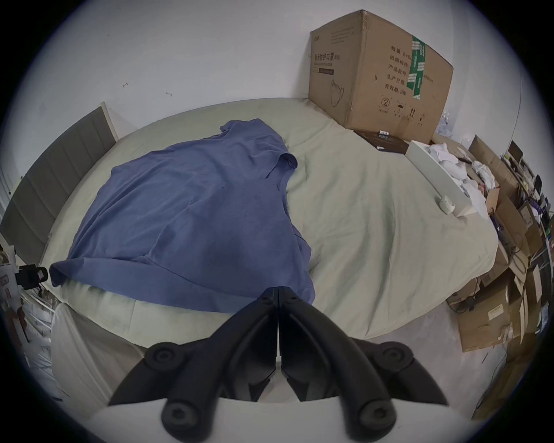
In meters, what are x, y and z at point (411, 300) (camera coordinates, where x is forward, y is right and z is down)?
(0.159, 0.188, 0.110)

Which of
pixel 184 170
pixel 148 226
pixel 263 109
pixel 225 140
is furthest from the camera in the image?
pixel 263 109

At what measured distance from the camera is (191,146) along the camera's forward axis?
0.415m

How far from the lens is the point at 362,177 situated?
316 mm

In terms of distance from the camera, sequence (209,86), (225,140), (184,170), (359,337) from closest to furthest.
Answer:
(359,337) < (184,170) < (225,140) < (209,86)

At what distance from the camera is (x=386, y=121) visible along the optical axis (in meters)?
0.478

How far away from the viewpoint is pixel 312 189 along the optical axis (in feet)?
0.951

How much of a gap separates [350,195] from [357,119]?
1.393ft

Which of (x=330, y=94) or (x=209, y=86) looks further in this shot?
(x=209, y=86)

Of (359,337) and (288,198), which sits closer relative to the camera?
(359,337)

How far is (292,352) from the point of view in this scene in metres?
0.074

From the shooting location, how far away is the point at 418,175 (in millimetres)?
344

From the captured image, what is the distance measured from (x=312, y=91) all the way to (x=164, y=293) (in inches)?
45.01

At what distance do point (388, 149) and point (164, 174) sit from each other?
0.655 meters

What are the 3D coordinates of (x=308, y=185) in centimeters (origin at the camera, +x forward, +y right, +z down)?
(29.5, 5.8, -6.8)

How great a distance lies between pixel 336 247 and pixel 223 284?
0.155 m

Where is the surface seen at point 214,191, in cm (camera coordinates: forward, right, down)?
(25.5, -10.2, -5.0)

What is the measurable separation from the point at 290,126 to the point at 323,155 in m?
0.212

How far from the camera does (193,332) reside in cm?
14.9

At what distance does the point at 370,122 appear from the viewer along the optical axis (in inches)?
19.27

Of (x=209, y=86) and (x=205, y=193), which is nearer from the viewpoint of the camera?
(x=205, y=193)

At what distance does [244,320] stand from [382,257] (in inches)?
8.46

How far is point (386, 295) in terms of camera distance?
16.8cm
